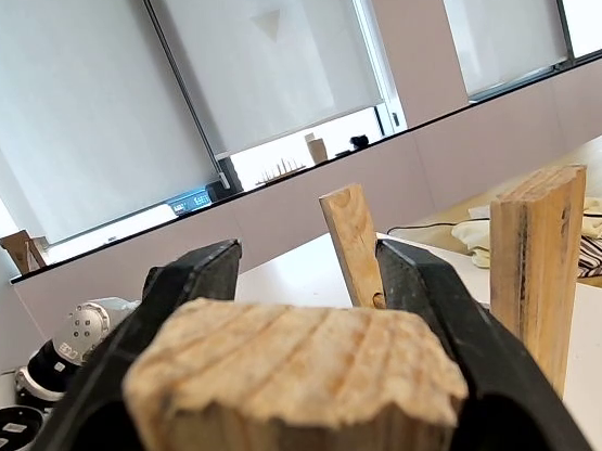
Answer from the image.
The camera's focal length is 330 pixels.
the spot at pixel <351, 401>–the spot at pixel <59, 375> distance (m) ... 0.431
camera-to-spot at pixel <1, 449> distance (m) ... 0.355
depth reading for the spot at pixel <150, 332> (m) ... 0.063
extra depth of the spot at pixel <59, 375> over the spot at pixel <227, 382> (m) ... 0.304
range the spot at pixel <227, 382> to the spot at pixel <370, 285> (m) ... 0.237
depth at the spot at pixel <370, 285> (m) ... 0.275
